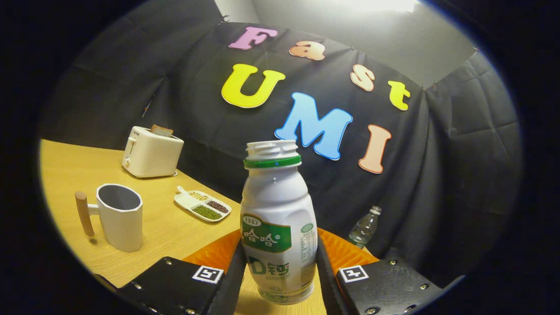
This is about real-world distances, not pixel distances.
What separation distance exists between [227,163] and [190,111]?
0.490m

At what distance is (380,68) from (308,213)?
48.91 inches

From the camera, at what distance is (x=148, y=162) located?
59.7 cm

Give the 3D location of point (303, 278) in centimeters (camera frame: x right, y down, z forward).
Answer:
(1.9, 11.0, 9.7)

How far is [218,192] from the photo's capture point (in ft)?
2.879

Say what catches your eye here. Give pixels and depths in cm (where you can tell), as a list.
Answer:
- white toaster (152,152): 60.6 cm
- orange ribbed coaster (213,254): 8.6 cm
- clear plastic bottle (365,227)
- white cup (120,218)
- table (168,228): 31.9 cm

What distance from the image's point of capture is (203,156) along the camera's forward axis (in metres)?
0.900

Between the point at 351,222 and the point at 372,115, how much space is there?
0.693 metres

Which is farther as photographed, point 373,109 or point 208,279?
point 373,109

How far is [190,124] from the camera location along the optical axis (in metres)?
0.928

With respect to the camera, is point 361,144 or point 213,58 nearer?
point 361,144

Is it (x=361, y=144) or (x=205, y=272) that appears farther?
(x=361, y=144)

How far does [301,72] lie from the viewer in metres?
0.870

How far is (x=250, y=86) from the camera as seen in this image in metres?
0.904

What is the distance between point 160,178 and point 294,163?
80.7cm

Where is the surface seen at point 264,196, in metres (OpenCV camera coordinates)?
(-0.009, 0.026, 0.094)

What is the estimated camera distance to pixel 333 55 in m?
0.858

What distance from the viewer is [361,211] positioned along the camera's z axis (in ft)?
2.555
